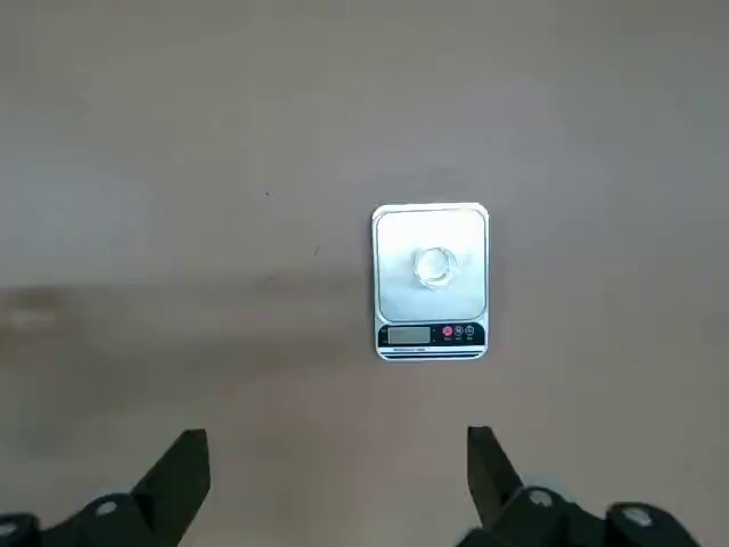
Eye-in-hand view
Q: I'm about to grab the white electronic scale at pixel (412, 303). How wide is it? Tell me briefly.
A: 143 millimeters, roughly.
